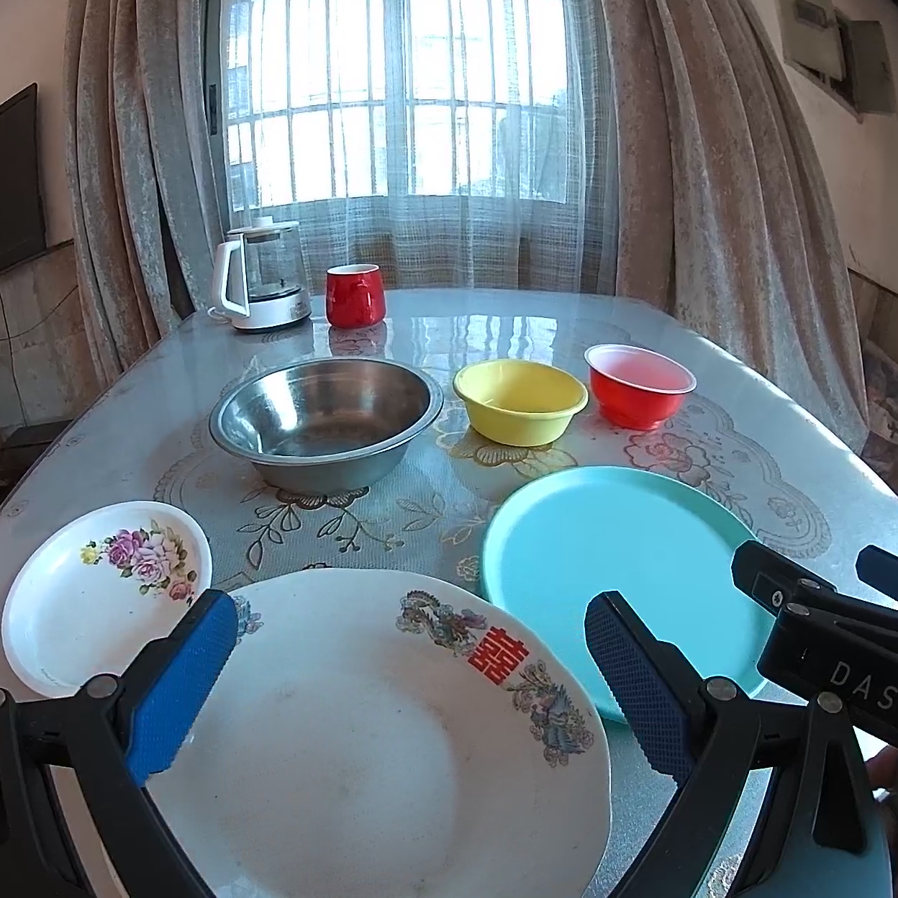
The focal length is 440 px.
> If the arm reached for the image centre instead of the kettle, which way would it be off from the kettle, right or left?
Right.
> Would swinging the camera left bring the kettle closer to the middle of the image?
Yes.
